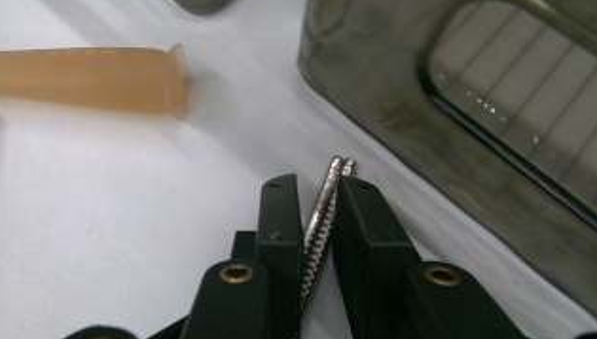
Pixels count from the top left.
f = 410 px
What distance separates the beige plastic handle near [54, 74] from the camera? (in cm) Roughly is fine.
~11 centimeters
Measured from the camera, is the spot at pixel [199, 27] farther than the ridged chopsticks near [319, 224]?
Yes
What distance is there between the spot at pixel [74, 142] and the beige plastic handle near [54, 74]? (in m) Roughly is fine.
~0.02 meters
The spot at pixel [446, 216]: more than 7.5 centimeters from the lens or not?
Yes
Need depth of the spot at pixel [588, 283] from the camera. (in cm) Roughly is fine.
~10 centimeters
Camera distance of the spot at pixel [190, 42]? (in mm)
~131 millimeters
